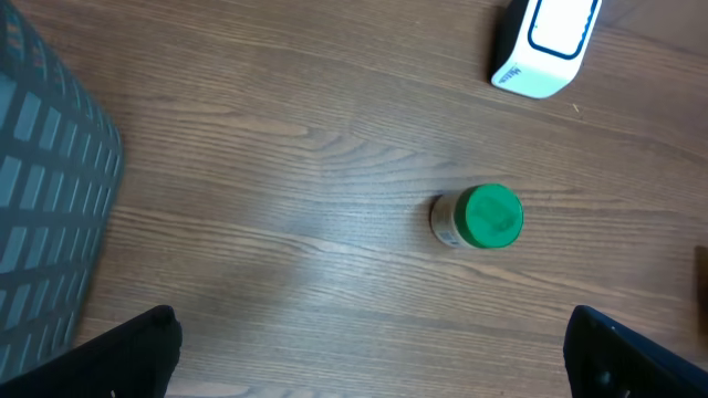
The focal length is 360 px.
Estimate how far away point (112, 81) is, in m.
0.373
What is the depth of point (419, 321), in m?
0.416
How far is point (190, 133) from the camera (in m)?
0.384
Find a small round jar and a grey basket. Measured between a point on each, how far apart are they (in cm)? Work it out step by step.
Small round jar: at (478, 213), depth ≈ 35.3 cm
Grey basket: at (60, 139), depth ≈ 22.3 cm
Offset in the image plane ≈ 31.0 cm
Depth offset = 35.3 − 22.3 = 13.0 cm
Total distance = √(offset in the image plane² + depth offset²) = √(31.0² + 13.0²) = 33.6 cm
